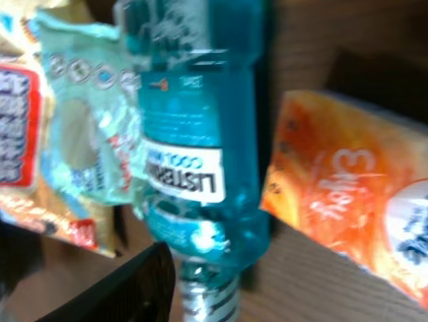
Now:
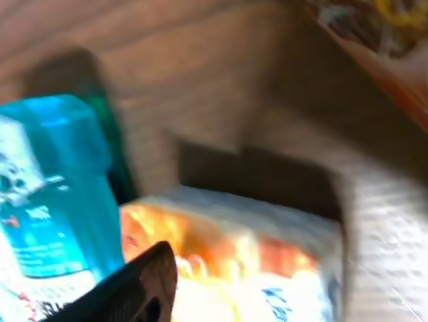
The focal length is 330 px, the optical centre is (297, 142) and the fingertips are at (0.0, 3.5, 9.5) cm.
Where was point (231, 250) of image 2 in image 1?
[406, 153]
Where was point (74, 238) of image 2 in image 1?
[216, 115]
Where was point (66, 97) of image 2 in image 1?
out of view
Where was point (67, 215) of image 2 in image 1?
[216, 92]
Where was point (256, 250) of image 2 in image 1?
out of view
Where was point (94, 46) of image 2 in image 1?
out of view
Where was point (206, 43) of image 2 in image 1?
out of view
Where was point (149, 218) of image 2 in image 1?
[315, 108]
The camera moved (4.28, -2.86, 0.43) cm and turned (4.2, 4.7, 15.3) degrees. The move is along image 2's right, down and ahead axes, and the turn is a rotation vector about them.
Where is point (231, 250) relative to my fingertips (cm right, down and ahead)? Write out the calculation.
Same point in image 1: (406, 153)
Lens distortion: small
Corrected for the turn = (406, 153) rotated by (-4.2, -4.7, -15.3) degrees = (379, 151)
Disparity in x = 379 - 231 = 148 px
Pixels from centre = 379 - 297 = 82 px
Depth = (focal length · move right - pixels from centre · move ahead) / disparity = (330 · 4.28 - 82 · 0.43) / 148 = (1412.4 - 35.26) / 148 = 1377.14 / 148 = 9.3 cm
Right of the camera = (x - centre x) · depth / focal length = (231 - 297) · 9.3 / 330 = -1.9 cm
Down from the camera = (y - centre y) · depth / focal length = (250 - 142) · 9.3 / 330 = 3.0 cm
From the fingertips = (right, down, depth) - fingertips = (-1.9, 3.0, 9.3) - (0.0, 3.5, 9.5) = (-1.9, -0.5, -0.2) cm
Would closing now pinch that exact spot? yes
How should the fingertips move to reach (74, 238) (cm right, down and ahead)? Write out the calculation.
Same point in image 1: (216, 115)
Lens distortion: small
Corrected for the turn = (216, 115) rotated by (-4.2, -4.7, -15.3) degrees = (186, 165)
Disparity in x = 186 - 74 = 112 px
Pixels from centre = 186 - 297 = -111 px
Depth = (focal length · move right - pixels from centre · move ahead) / disparity = (330 · 4.28 - (-111) · 0.43) / 112 = (1412.4 - (-47.73)) / 112 = 1460.13 / 112 = 13.0 cm
Right of the camera = (x - centre x) · depth / focal length = (74 - 297) · 13.0 / 330 = -8.8 cm
Down from the camera = (y - centre y) · depth / focal length = (238 - 142) · 13.0 / 330 = 3.8 cm
From the fingertips = (right, down, depth) - fingertips = (-8.8, 3.8, 13.0) - (0.0, 3.5, 9.5) = (-8.8, 0.3, 3.5) cm
Would closing now pinch that exact spot? no
